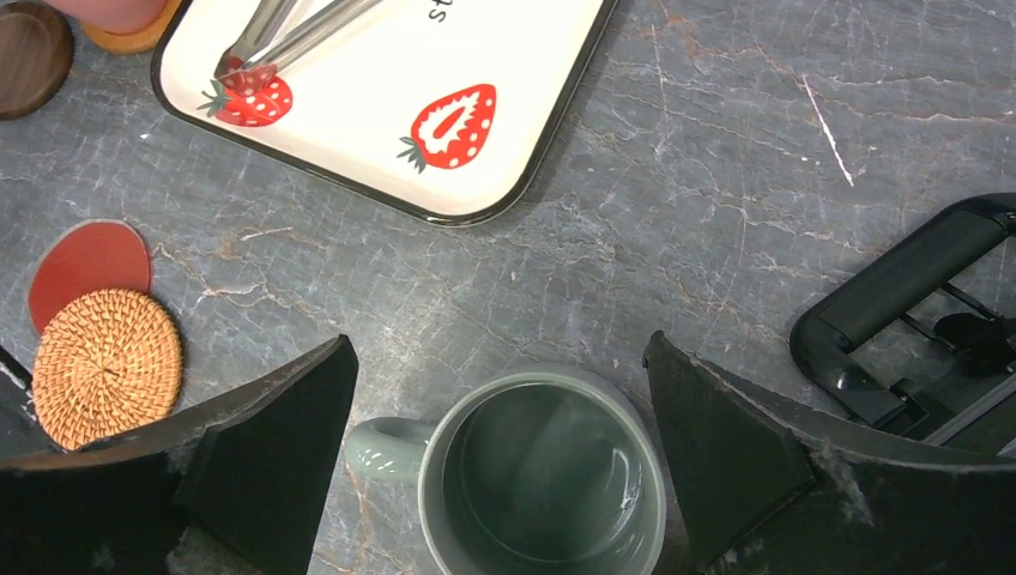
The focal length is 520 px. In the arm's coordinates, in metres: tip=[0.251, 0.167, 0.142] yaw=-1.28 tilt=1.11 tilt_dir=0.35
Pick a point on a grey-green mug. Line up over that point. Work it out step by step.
Grey-green mug: at (534, 472)
Where the gripper would land: (519, 361)
Error right in the picture ≈ -0.001 m
Error up in the picture ≈ -0.051 m
Picture right, in the arm's axes = (cos(yaw), sin(yaw)) = (cos(-1.28), sin(-1.28)) = (0.287, -0.958)
Picture up, in the arm's axes = (-sin(yaw), cos(yaw)) = (0.958, 0.287)
Move = error right × picture right + error up × picture up = -0.001 × (0.287, -0.958) + (-0.051) × (0.958, 0.287) = (-0.049, -0.014) m
Target = tip + move = (0.251, 0.167) + (-0.049, -0.014) = (0.202, 0.153) m
Distance to move = √((-0.049)² + (-0.014)²) = 0.051 m
Already lined up (within 0.02 m)? 0.051 ≥ 0.02, so no
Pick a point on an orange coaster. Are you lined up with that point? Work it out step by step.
Orange coaster: at (135, 42)
Where the gripper would land: (519, 361)
Error right in the picture ≈ -0.270 m
Error up in the picture ≈ 0.225 m
Picture right, in the arm's axes = (cos(yaw), sin(yaw)) = (cos(-1.28), sin(-1.28)) = (0.287, -0.958)
Picture up, in the arm's axes = (-sin(yaw), cos(yaw)) = (0.958, 0.287)
Move = error right × picture right + error up × picture up = -0.270 × (0.287, -0.958) + 0.225 × (0.958, 0.287) = (0.138, 0.323) m
Target = tip + move = (0.251, 0.167) + (0.138, 0.323) = (0.389, 0.490) m
Distance to move = √(0.138² + 0.323²) = 0.351 m
Lined up (within 0.02 m)? 0.351 ≥ 0.02, so no
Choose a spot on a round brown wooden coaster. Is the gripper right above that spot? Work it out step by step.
Round brown wooden coaster: at (36, 41)
Where the gripper would land: (519, 361)
Error right in the picture ≈ -0.349 m
Error up in the picture ≈ 0.235 m
Picture right, in the arm's axes = (cos(yaw), sin(yaw)) = (cos(-1.28), sin(-1.28)) = (0.287, -0.958)
Picture up, in the arm's axes = (-sin(yaw), cos(yaw)) = (0.958, 0.287)
Move = error right × picture right + error up × picture up = -0.349 × (0.287, -0.958) + 0.235 × (0.958, 0.287) = (0.125, 0.402) m
Target = tip + move = (0.251, 0.167) + (0.125, 0.402) = (0.376, 0.569) m
Distance to move = √(0.125² + 0.402²) = 0.421 m
Lined up (within 0.02 m)? 0.421 ≥ 0.02, so no
